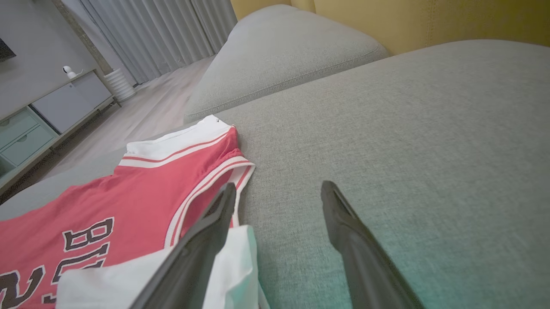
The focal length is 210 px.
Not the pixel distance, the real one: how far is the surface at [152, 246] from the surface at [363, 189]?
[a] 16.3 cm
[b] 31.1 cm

[a]

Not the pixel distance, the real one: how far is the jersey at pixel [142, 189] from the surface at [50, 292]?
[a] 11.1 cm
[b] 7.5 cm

[a]

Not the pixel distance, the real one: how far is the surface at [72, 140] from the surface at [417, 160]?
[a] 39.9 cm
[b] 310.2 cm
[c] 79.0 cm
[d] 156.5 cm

[b]

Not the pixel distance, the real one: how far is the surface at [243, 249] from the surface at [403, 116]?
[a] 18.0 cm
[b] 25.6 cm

[a]

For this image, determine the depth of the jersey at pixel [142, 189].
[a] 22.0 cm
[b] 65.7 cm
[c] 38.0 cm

[a]

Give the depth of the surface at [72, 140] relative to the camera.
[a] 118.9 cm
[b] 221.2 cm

[b]

